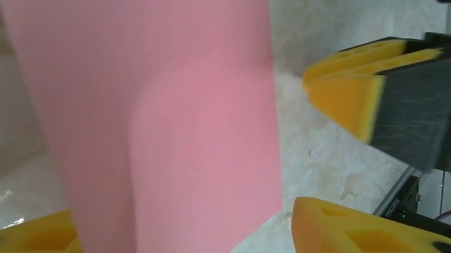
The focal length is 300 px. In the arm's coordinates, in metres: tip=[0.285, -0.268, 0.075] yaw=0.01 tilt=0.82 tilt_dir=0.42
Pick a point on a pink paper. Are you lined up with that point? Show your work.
Pink paper: pixel (136, 21)
Spot straight below the gripper: (120, 159)
Gap right in the image ≈ 0.010 m
Gap up in the image ≈ 0.062 m
Image right, in the arm's axes = (cos(yaw), sin(yaw)) = (cos(0.01), sin(0.01)) = (1.000, 0.010)
Image up, in the arm's axes = (-sin(yaw), cos(yaw)) = (-0.010, 1.000)
Move = gap right × image right + gap up × image up = 0.010 × (1.000, 0.010) + 0.062 × (-0.010, 1.000) = (0.009, 0.062) m
Target = tip + move = (0.285, -0.268) + (0.009, 0.062) = (0.294, -0.206) m
Length of the move = √(0.009² + 0.062²) = 0.063 m
Lined up (within 0.02 m)? 0.063 ≥ 0.02, so no
